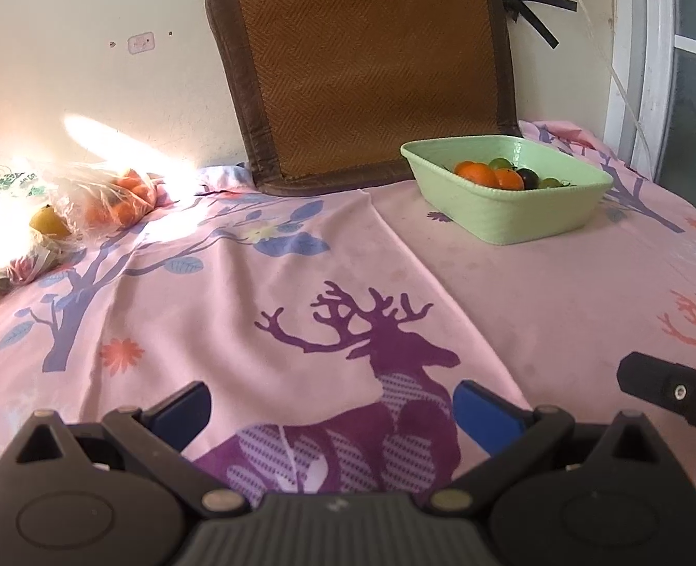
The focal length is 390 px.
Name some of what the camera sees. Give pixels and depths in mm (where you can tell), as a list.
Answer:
- white cord (602,57)
- pink bedsheet (509,301): 242 mm
- yellow fruit (48,221): 332 mm
- woven brown cushion (364,62): 426 mm
- pale green basket (509,208): 267 mm
- green fruit (501,163)

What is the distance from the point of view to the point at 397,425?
0.171 m

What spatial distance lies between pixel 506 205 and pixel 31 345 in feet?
1.252

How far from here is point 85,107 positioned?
14.79 inches

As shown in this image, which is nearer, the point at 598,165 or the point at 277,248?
the point at 277,248

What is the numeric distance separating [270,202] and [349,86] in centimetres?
18.2

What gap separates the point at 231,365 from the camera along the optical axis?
0.209m

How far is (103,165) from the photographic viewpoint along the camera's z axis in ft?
1.364

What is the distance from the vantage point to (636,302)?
0.756 ft

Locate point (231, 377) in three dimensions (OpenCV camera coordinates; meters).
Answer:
(-0.064, 0.052, 0.201)

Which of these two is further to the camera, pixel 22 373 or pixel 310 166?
pixel 310 166

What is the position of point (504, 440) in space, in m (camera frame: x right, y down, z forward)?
(0.045, 0.045, 0.098)

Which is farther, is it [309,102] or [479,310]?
[309,102]

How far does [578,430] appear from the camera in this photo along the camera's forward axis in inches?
3.15

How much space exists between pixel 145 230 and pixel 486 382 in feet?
1.160

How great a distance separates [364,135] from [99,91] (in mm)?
354

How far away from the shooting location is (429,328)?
0.227m

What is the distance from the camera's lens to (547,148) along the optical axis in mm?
374
